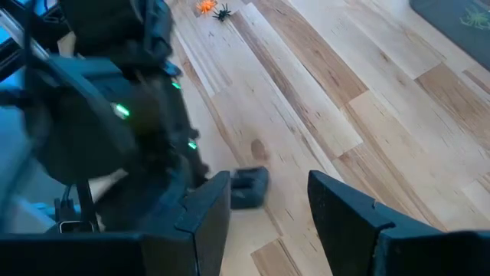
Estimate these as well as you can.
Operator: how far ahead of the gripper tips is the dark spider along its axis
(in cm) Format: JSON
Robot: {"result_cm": 35.4}
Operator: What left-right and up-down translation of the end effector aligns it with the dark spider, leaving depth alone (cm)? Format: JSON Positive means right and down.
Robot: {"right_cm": -5.3, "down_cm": -10.5}
